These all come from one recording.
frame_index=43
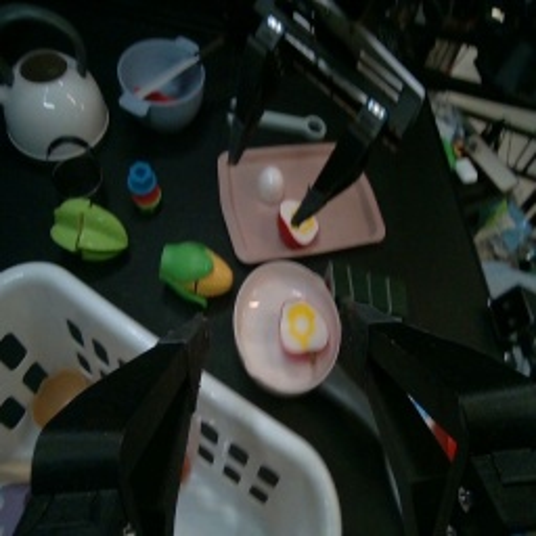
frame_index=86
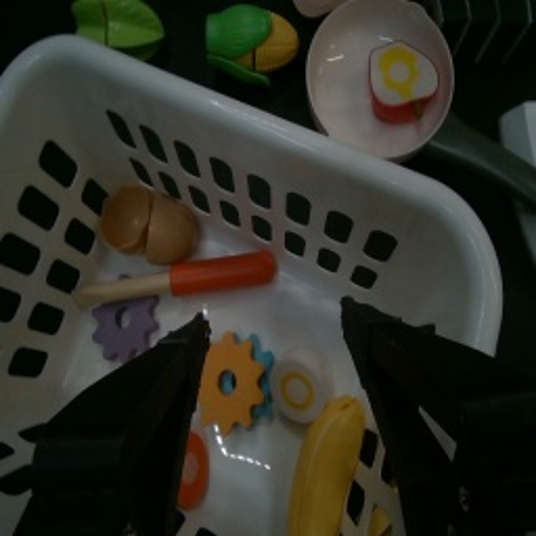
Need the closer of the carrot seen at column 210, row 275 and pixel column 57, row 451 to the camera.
pixel column 57, row 451
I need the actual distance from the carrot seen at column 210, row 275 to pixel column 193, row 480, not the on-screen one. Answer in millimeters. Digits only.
102
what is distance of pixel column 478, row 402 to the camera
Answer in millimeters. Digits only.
72
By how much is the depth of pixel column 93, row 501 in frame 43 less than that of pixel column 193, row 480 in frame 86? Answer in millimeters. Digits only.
144
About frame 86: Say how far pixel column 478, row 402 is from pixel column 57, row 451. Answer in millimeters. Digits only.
92
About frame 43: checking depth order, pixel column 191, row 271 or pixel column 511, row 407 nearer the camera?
pixel column 511, row 407
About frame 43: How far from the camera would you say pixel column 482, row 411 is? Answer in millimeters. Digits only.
72
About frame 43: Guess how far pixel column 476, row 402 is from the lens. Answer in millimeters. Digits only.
72
